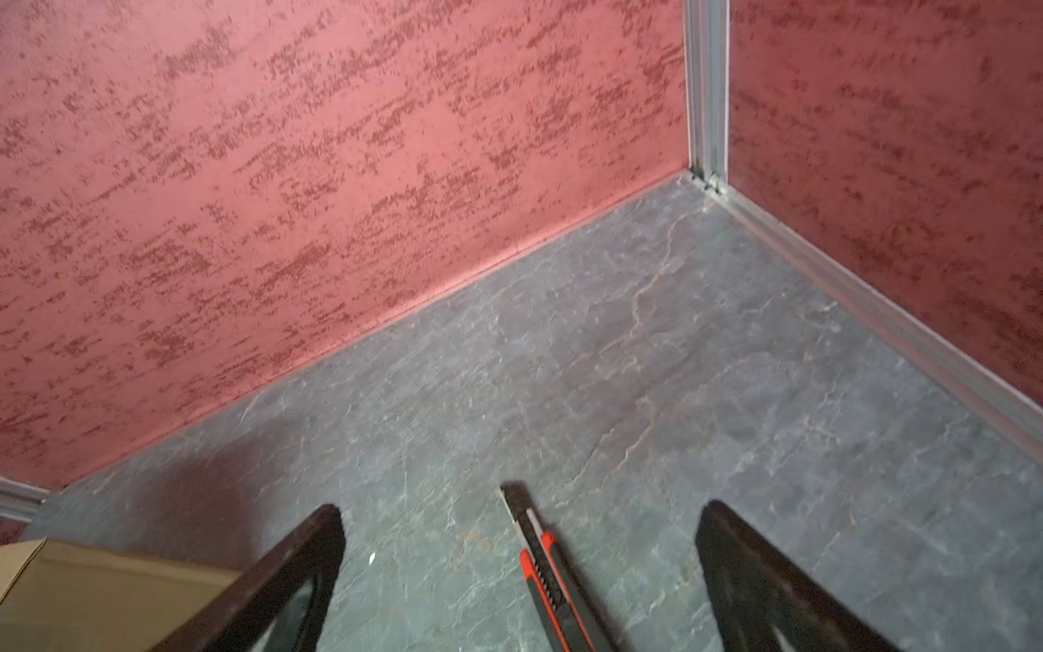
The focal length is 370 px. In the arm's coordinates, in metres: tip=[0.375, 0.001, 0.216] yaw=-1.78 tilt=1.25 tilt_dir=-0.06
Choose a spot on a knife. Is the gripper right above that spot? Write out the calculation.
Knife: pixel (541, 569)
Where the gripper would land: (646, 618)
Offset right in the picture: about -0.065 m
Offset up in the picture: about 0.028 m
Picture right, in the arm's axes = (cos(yaw), sin(yaw)) = (cos(-1.78), sin(-1.78)) = (-0.208, -0.978)
Picture up, in the arm's axes = (-sin(yaw), cos(yaw)) = (0.978, -0.208)
Move = offset right * picture right + offset up * picture up = -0.065 * (-0.208, -0.978) + 0.028 * (0.978, -0.208) = (0.041, 0.058) m
New position = tip + move = (0.375, 0.001) + (0.041, 0.058) = (0.416, 0.059) m
Length of the move = sqrt(0.041^2 + 0.058^2) = 0.071 m
Lined up (within 0.02 m)? 0.071 >= 0.02, so no
